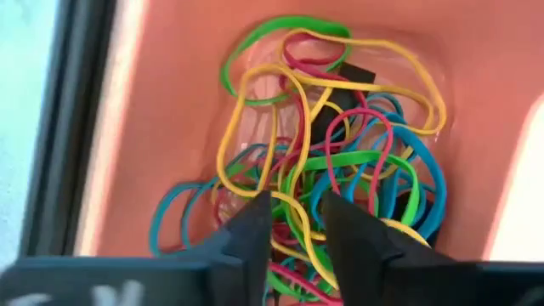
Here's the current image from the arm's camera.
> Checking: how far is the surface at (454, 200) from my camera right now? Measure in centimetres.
It's roughly 12.5 cm from the lens.
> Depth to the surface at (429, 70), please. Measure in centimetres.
It's 14.5 cm away.
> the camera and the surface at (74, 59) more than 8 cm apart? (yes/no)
Yes.
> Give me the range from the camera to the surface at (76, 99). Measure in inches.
6.5 in, roughly.
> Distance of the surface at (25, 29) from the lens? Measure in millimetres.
The camera is 182 mm from the surface at (25, 29).
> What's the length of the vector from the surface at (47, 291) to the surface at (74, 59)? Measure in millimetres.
Somewhere around 174 mm.
